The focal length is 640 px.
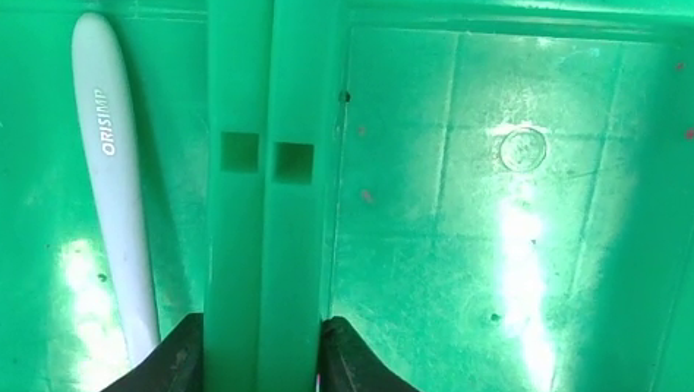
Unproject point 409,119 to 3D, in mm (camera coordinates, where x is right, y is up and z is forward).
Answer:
(16, 20, 175)

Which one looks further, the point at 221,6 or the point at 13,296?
the point at 13,296

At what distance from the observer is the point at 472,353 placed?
0.638ft

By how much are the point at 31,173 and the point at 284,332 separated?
4.46 inches

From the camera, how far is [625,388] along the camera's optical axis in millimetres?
196

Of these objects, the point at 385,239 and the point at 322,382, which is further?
the point at 385,239

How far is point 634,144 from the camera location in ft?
0.581

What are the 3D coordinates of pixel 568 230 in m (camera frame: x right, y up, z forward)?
(0.062, -0.010, 0.185)

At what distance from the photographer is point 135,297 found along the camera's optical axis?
0.559ft

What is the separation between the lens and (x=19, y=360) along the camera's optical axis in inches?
7.74

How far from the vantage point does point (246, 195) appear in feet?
0.344

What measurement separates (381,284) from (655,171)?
0.260ft

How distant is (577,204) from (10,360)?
0.601 ft

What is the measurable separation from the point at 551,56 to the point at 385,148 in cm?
4.7

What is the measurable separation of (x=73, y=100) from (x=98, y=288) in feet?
0.190

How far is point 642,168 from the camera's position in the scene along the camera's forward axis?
179 mm

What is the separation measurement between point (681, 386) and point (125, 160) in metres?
0.166

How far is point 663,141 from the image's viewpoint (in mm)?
177

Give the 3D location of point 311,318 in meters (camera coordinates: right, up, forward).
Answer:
(-0.006, -0.022, 0.110)

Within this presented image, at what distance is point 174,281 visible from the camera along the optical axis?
0.611 feet

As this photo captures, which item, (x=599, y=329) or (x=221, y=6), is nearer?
(x=221, y=6)
